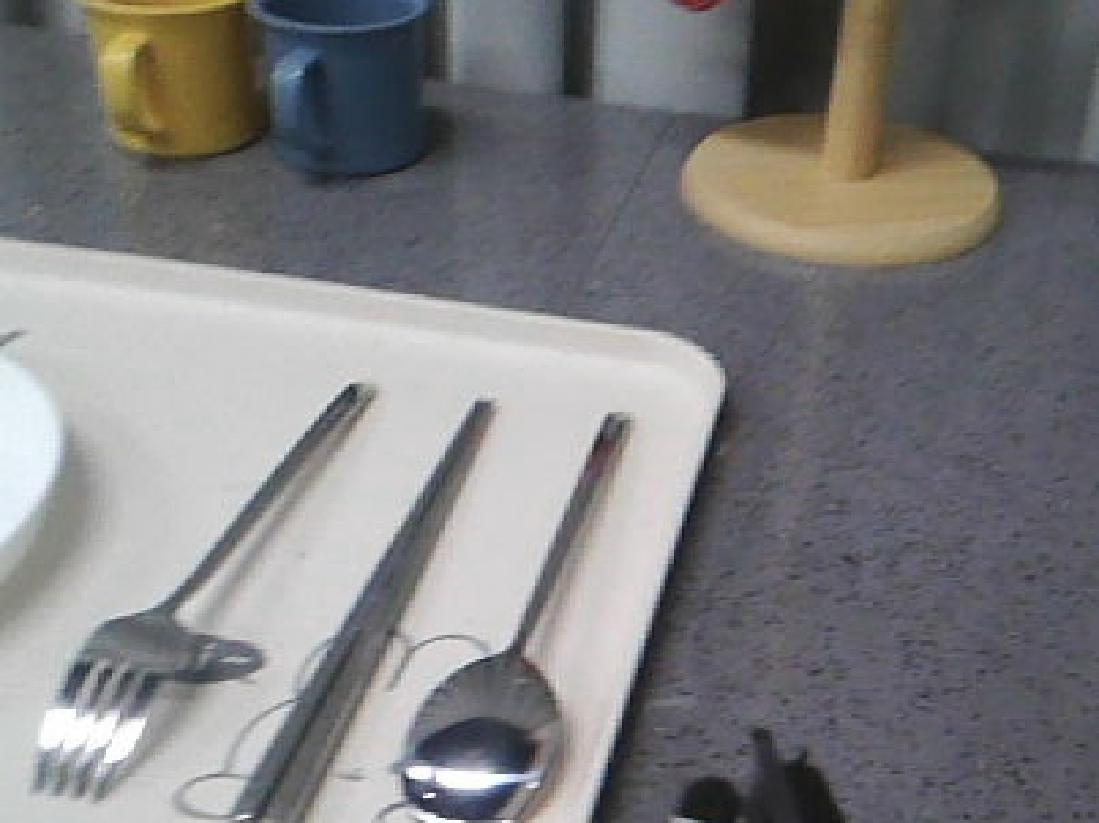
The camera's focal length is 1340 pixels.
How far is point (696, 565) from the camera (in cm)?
40.0
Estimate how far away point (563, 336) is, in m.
0.487
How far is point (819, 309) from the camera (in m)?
0.540
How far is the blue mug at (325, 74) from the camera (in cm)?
58.7
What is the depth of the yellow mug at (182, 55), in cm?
56.8
